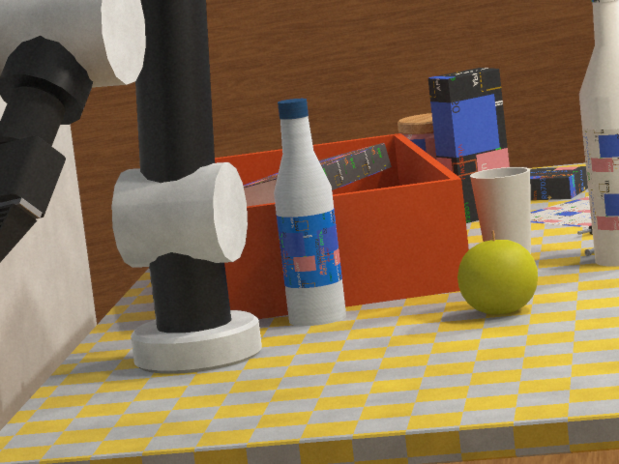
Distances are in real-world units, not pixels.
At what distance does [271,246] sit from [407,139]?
40.0cm

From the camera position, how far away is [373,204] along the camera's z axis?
263.8 centimetres

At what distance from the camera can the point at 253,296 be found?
2638 millimetres

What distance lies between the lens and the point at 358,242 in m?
2.643

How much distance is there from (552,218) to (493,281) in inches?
21.45

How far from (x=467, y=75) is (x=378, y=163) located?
20.0 cm

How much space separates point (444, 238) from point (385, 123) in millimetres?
2917

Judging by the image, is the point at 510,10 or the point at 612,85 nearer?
the point at 612,85

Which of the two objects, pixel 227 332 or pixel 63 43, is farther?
pixel 227 332

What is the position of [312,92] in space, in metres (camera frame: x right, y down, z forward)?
(0.007, -0.306, 5.477)

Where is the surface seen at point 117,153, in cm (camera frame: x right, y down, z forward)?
(-40.7, -16.7, 530.1)

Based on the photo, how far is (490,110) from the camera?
10.050 feet

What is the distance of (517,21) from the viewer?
5673 mm

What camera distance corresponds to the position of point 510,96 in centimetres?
568.6

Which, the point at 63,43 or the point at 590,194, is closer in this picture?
the point at 63,43

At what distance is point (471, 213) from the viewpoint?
10.038 feet

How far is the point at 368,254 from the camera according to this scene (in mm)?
2646
